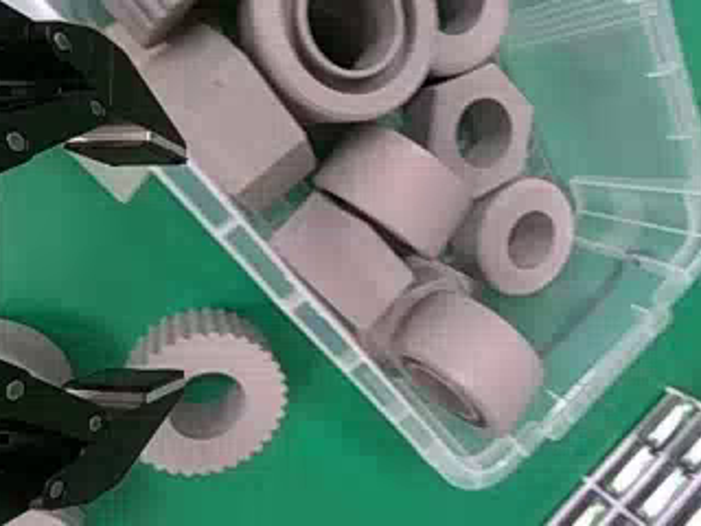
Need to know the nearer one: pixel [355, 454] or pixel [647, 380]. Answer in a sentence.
Pixel [355, 454] is closer.
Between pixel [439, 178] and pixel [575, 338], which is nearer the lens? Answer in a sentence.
It looks like pixel [439, 178] is nearer.
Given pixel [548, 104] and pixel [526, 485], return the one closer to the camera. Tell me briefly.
Going with pixel [548, 104].
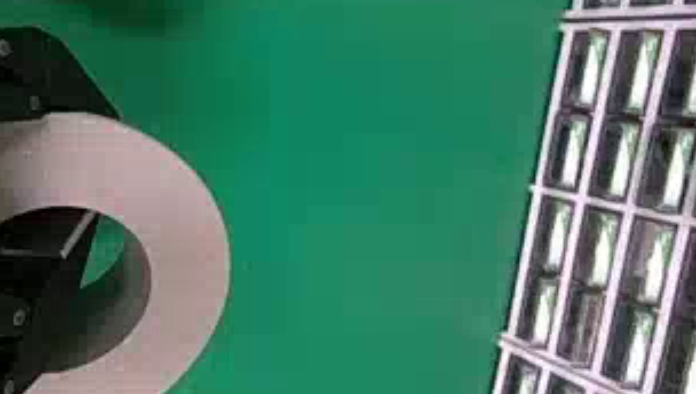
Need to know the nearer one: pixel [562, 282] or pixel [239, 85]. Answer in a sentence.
Pixel [239, 85] is closer.
